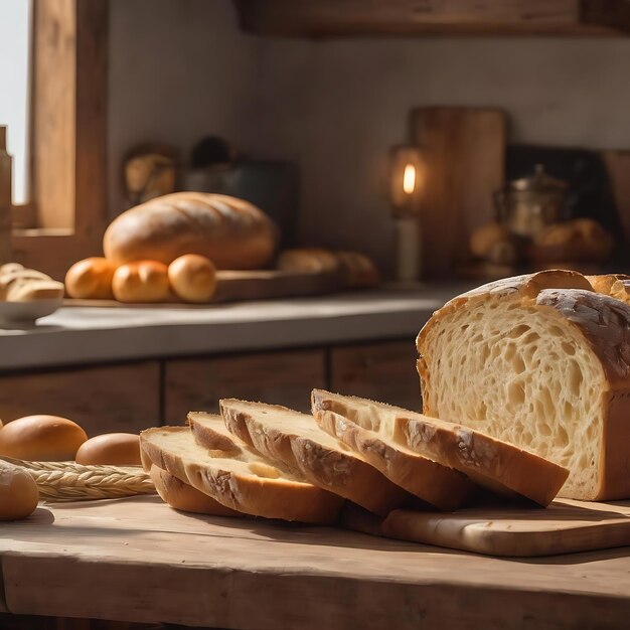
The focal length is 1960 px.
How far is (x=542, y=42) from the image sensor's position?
243 inches

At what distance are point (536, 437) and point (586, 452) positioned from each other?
77 mm

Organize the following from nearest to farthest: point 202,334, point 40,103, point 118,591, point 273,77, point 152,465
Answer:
1. point 118,591
2. point 152,465
3. point 202,334
4. point 40,103
5. point 273,77

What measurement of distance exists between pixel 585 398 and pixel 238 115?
14.3 ft

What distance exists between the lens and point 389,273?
21.2 feet

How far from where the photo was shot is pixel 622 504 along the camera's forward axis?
6.78ft

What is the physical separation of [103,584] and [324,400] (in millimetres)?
488

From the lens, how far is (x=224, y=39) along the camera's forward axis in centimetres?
619

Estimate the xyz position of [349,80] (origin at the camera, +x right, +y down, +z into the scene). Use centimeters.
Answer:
(11, -77, 643)

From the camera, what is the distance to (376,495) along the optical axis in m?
1.93

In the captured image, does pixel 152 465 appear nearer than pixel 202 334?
Yes

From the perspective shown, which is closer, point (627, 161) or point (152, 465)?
point (152, 465)

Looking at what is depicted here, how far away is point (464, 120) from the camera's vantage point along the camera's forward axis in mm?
6238

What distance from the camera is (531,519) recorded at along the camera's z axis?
186cm

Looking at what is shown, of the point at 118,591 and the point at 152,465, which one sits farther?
the point at 152,465

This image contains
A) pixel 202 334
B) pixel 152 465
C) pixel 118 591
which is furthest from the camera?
pixel 202 334

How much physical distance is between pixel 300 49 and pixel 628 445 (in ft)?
14.7

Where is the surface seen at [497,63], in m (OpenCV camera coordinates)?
(0.58, -0.80, 6.24)

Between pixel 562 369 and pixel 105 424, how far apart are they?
2.12 m

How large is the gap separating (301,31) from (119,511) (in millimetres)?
4361

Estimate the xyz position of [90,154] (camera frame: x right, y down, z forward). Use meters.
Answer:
(-0.63, -0.45, 5.46)

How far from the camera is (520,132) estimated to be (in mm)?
6268

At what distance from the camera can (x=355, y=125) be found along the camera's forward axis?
6436mm
